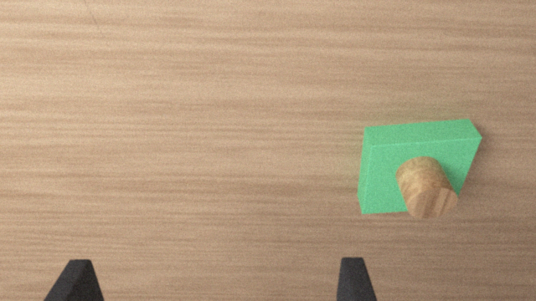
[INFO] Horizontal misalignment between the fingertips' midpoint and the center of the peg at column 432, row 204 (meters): 0.110 m
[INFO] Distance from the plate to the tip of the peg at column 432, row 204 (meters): 0.024 m
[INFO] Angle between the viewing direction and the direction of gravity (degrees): 42°
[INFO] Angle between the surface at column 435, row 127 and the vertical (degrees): 0°
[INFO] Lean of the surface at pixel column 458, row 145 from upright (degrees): 90°
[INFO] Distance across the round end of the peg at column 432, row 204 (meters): 0.026 m
